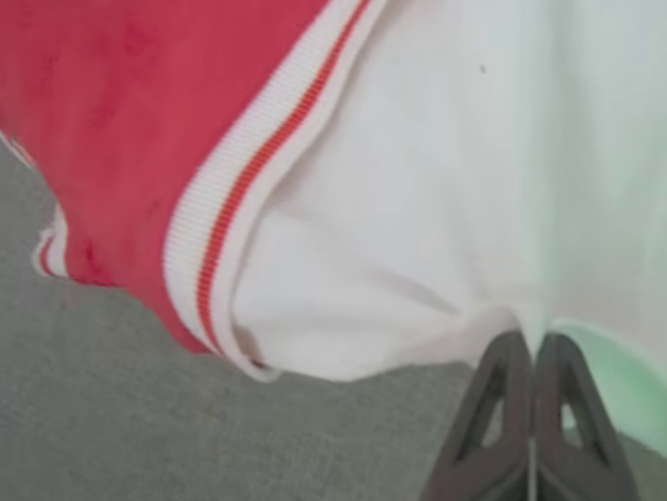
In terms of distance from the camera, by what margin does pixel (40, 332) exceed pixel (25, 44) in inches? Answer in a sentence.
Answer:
It's 1.5 inches deeper.
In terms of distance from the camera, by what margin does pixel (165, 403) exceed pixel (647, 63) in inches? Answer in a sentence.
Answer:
It's 3.8 inches deeper.
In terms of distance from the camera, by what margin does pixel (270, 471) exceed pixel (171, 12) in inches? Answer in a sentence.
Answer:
It's 1.1 inches deeper.
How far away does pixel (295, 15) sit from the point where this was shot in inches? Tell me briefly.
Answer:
Maybe 6.3 inches.
